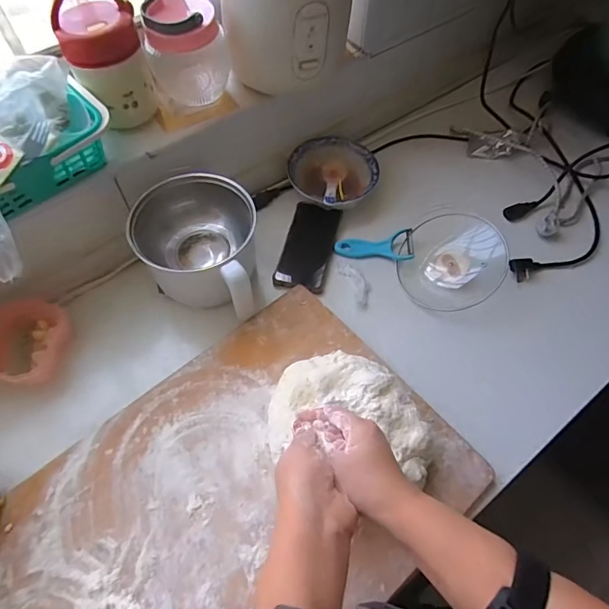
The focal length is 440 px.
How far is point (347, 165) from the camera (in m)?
0.735
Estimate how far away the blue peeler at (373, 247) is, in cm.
70.9
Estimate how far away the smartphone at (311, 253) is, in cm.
71.4
